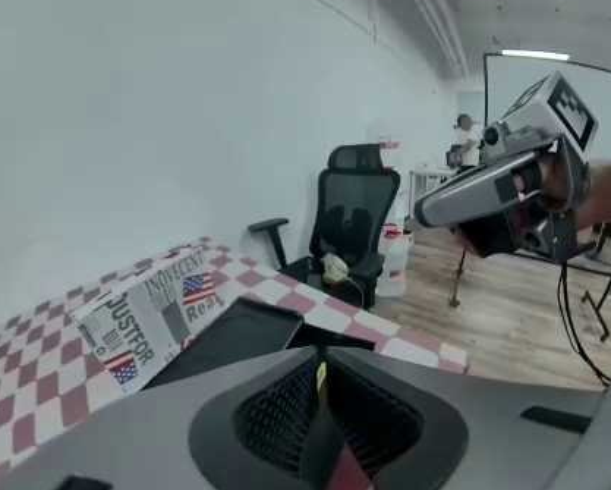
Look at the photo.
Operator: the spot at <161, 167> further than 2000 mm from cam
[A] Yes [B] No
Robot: [B] No
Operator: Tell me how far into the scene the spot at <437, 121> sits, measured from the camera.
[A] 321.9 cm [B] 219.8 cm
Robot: [A] 321.9 cm
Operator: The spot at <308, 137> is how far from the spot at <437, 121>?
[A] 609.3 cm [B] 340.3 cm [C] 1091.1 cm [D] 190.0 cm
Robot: [B] 340.3 cm
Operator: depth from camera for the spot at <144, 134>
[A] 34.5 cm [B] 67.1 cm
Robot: [B] 67.1 cm
